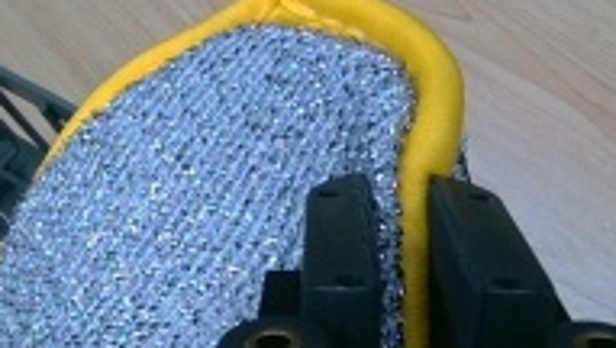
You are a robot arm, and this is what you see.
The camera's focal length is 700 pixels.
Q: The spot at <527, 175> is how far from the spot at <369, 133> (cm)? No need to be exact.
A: 16 centimetres
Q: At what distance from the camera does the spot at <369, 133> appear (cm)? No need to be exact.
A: 12 centimetres
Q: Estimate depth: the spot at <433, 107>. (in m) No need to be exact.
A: 0.12 metres
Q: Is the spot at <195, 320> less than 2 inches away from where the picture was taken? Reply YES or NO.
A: NO
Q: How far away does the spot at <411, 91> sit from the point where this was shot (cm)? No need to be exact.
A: 13 centimetres
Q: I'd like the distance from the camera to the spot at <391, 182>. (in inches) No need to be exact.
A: 5 inches
